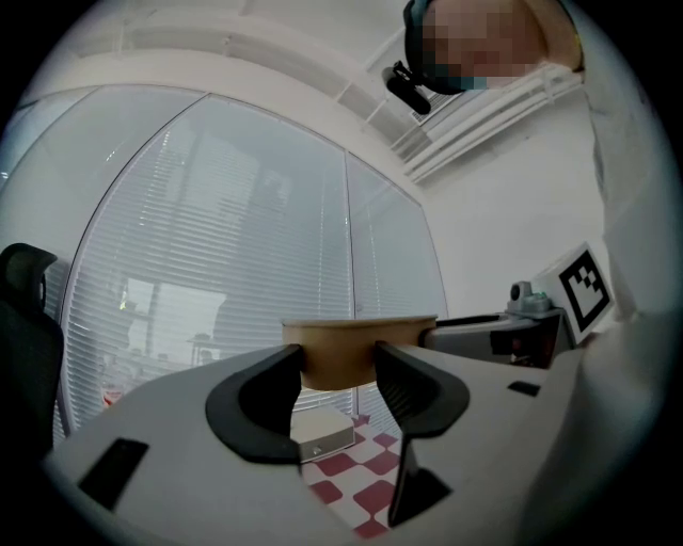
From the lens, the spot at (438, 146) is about 138.3 cm away.
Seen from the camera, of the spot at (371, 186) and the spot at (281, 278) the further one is the spot at (371, 186).
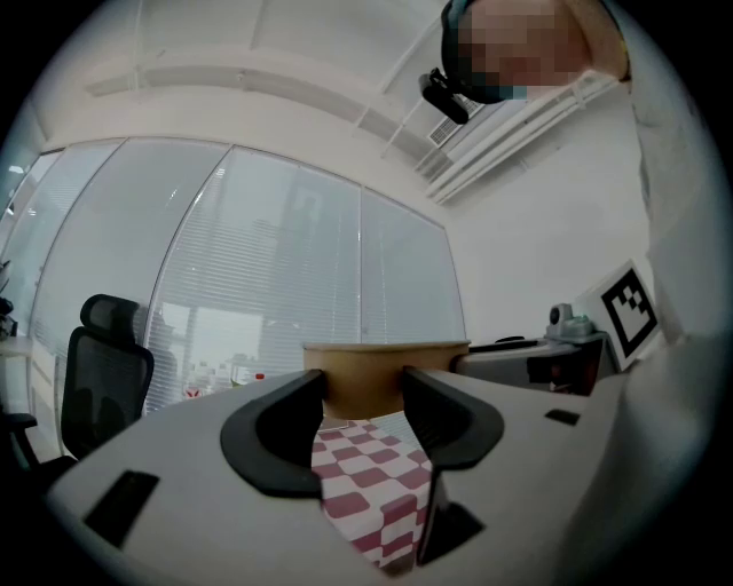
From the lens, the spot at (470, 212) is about 186.1 cm away.
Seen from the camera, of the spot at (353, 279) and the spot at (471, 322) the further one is the spot at (471, 322).
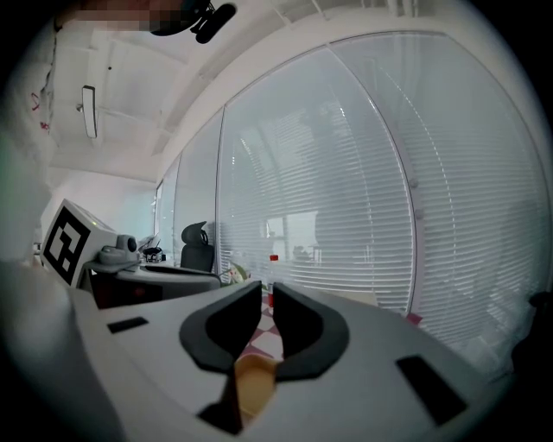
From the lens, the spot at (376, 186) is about 40.3 cm away.
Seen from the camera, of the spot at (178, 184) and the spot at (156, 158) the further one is the spot at (156, 158).
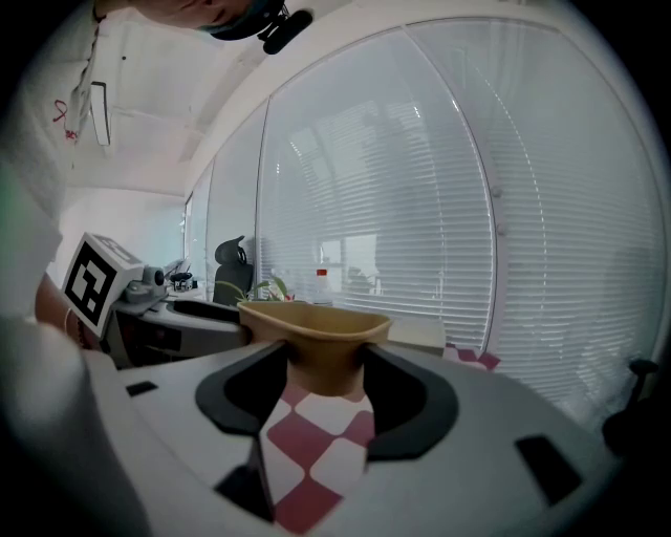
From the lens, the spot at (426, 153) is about 40.9 cm away.
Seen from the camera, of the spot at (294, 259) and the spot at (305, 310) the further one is the spot at (294, 259).
